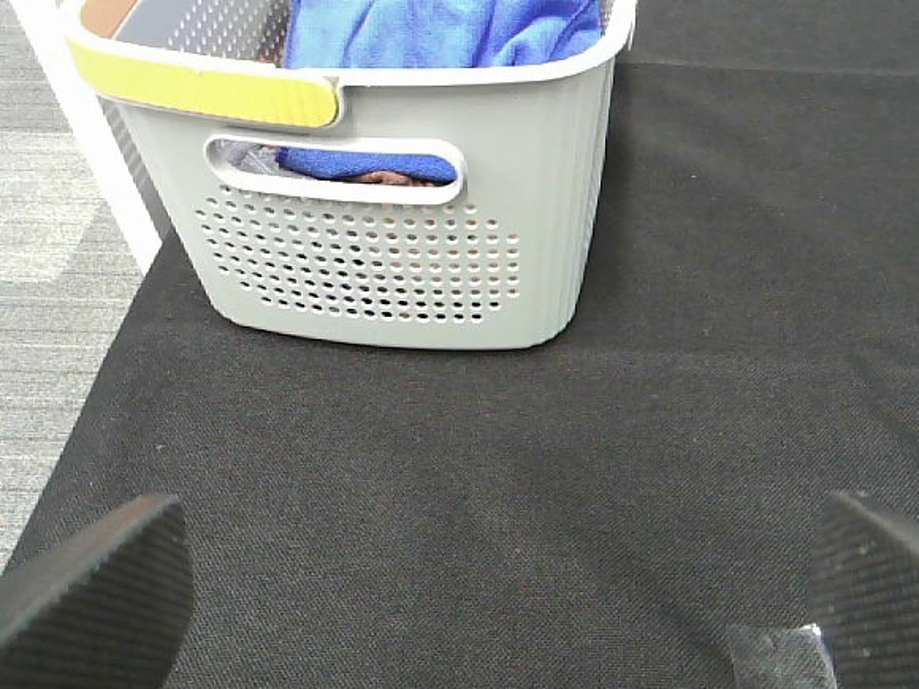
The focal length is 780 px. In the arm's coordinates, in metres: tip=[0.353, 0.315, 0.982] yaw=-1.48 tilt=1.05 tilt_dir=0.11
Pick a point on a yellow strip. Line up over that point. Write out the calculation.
Yellow strip: at (208, 83)
Where the gripper would land: below the picture
Error right in the picture ≈ -0.123 m
Error up in the picture ≈ 0.240 m
Picture right, in the arm's axes = (cos(yaw), sin(yaw)) = (cos(-1.48), sin(-1.48)) = (0.091, -0.996)
Picture up, in the arm's axes = (-sin(yaw), cos(yaw)) = (0.996, 0.091)
Move = error right · picture right + error up · picture up = -0.123 · (0.091, -0.996) + 0.240 · (0.996, 0.091) = (0.228, 0.144) m
Goal = tip + move = (0.353, 0.315) + (0.228, 0.144) = (0.581, 0.459) m
Distance to move = √(0.228² + 0.144²) = 0.270 m
Lined up before moving (within 0.02 m)? 0.270 ≥ 0.02, so no
